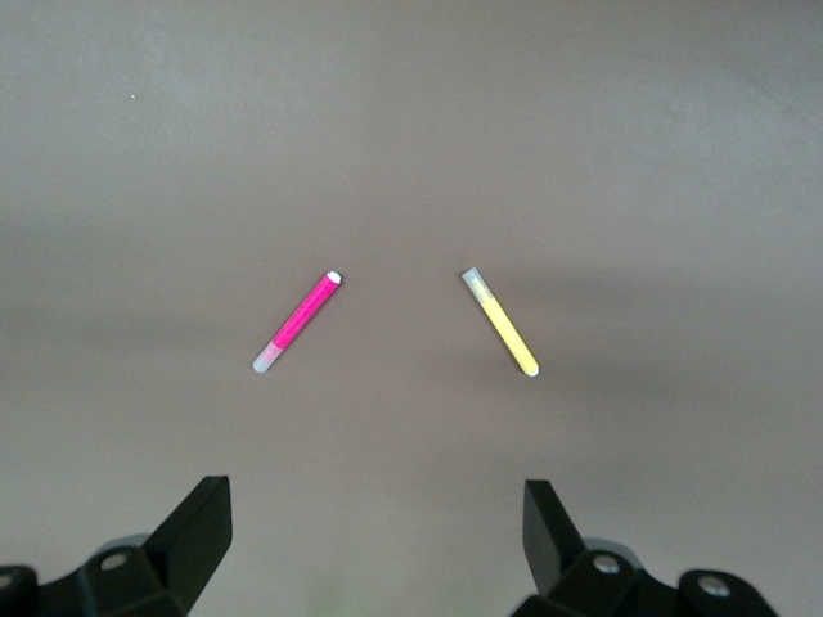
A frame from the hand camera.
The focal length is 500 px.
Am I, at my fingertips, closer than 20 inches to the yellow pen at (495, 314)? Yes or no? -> Yes.
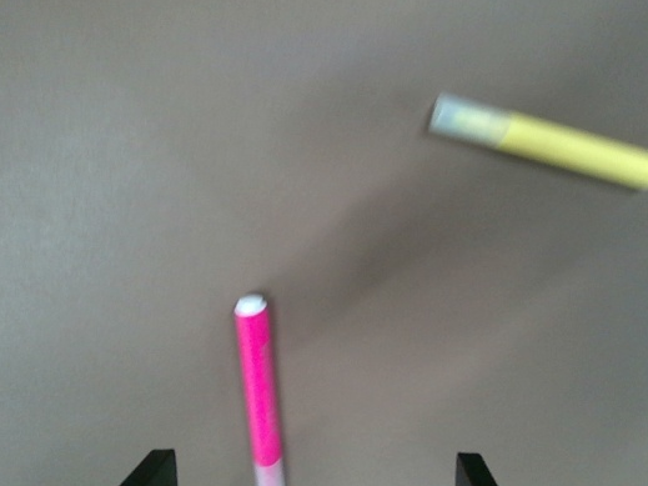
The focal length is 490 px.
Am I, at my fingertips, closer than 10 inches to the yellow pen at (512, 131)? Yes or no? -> Yes.
